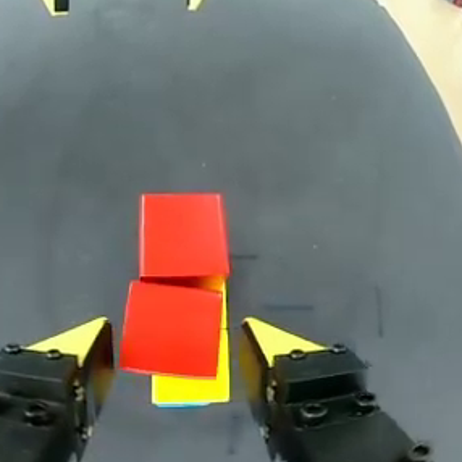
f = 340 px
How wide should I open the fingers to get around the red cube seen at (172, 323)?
3.0 cm.
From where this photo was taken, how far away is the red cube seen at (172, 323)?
10.3 cm.
